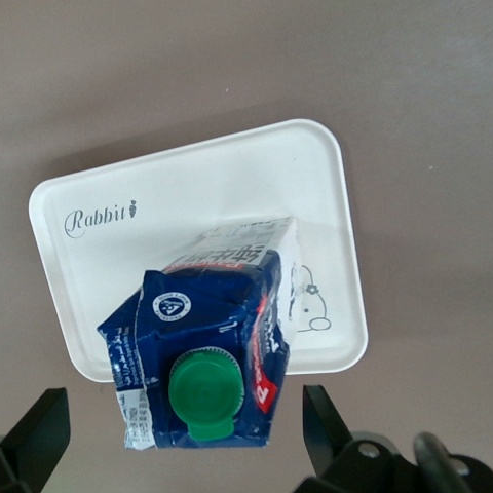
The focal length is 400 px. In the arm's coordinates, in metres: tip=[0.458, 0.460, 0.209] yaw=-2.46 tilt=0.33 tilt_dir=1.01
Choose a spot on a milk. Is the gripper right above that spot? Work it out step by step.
Milk: pixel (199, 340)
Where the gripper would land: (185, 392)
Error right in the image ≈ 0.003 m
Error up in the image ≈ 0.020 m
Image right, in the arm's axes = (cos(yaw), sin(yaw)) = (cos(-2.46), sin(-2.46)) = (-0.777, -0.630)
Image up, in the arm's axes = (-sin(yaw), cos(yaw)) = (0.630, -0.777)
Move = error right × image right + error up × image up = 0.003 × (-0.777, -0.630) + 0.020 × (0.630, -0.777) = (0.010, -0.017) m
Goal = tip + move = (0.458, 0.460) + (0.010, -0.017) = (0.468, 0.443) m
Distance to move = √(0.010² + (-0.017)²) = 0.01972 m
Lined up (within 0.02 m)? 0.01972 < 0.02, so yes
